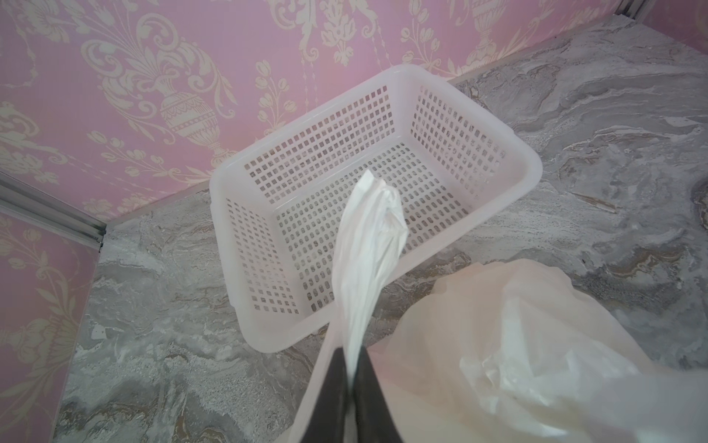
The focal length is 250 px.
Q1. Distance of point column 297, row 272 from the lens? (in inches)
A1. 14.4 inches

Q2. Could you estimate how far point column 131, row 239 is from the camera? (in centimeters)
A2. 47.6 centimeters

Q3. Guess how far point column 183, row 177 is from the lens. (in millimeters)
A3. 515 millimeters

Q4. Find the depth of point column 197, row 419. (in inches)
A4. 12.1 inches

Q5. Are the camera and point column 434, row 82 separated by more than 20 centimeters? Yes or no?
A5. yes

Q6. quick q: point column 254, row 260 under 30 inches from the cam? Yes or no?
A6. yes

